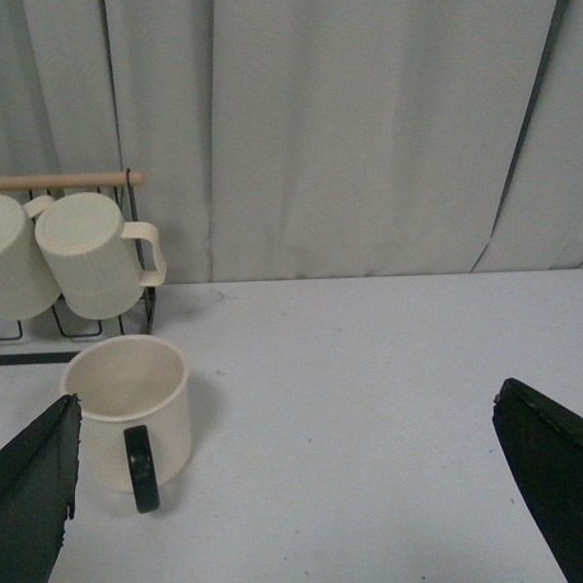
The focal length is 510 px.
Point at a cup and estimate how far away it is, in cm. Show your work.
Location: (127, 379)
Edge pixels: (122, 337), (129, 492)
Apparent size = sqrt((129 - 122)^2 + (492 - 337)^2) = 155 px
Physical size: about 11.9 cm
Distance from the camera = focal length * physical size / apparent size = 510 * 11.9 / 155 = 39.2 cm
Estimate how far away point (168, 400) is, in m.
0.35
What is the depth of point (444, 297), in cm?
61.4
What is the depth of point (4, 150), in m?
0.52
